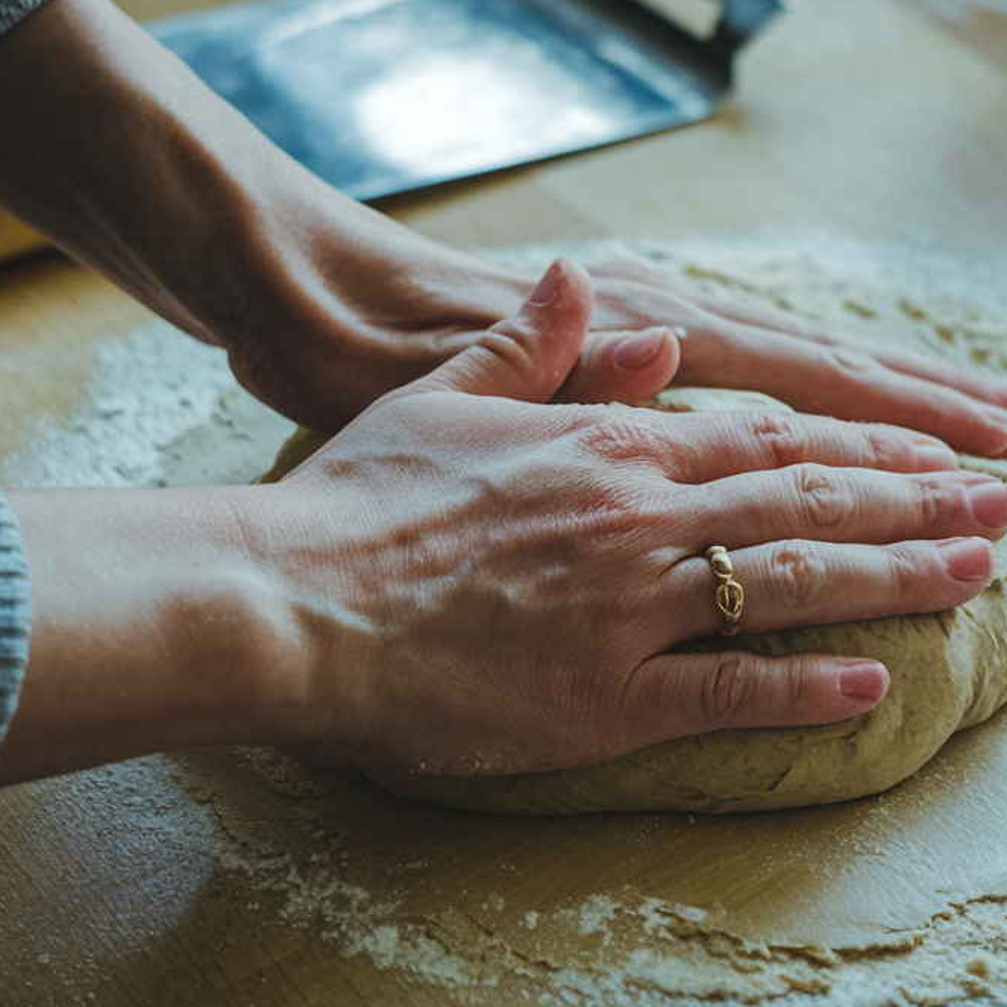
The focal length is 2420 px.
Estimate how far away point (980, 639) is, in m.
0.547
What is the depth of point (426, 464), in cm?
52.9
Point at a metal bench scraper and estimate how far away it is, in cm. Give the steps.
Pixel: (476, 52)
Endpoints: (216, 90), (780, 9)
Size in the image = sqrt((780 - 216)**2 + (90 - 9)**2) = 570 px
Actual size ~ 17.5 cm
Distance = focal length * actual size / size in the image = 2420 * 17.5 / 570 = 74.3 cm
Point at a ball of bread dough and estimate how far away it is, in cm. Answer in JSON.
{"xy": [830, 756], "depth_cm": 53.1}
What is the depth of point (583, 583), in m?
0.517
